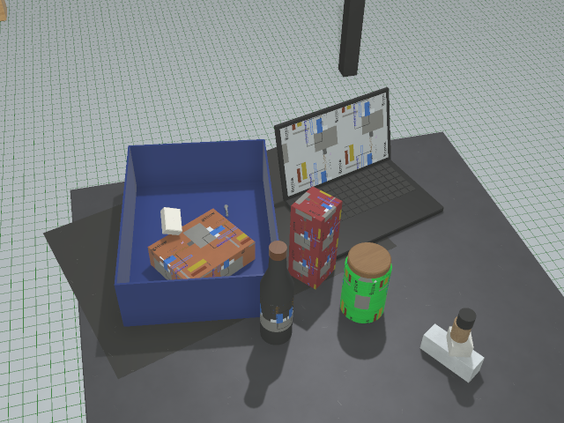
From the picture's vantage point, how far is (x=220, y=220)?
4.615ft

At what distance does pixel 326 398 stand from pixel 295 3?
3240 millimetres

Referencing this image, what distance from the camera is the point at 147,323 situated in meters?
1.28

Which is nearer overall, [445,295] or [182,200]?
[445,295]

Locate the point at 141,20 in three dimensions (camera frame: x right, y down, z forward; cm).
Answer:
(-79.5, -107.9, 383.0)

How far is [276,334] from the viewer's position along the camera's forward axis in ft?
4.03

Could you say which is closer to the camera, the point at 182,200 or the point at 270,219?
the point at 270,219

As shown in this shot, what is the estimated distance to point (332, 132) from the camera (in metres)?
1.51

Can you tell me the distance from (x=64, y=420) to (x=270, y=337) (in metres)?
1.09

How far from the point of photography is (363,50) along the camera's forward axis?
363.9cm

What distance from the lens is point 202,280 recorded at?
1208 mm

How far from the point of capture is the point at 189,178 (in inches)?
61.33

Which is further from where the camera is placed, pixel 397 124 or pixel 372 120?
pixel 397 124

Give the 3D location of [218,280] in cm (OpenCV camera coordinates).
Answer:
(-11.3, 12.4, 121.3)

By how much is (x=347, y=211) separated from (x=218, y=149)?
0.32m

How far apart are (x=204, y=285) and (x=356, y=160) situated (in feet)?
1.77

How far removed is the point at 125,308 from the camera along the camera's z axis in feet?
4.07

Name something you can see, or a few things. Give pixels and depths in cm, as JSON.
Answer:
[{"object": "box", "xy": [314, 236], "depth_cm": 125.6}]
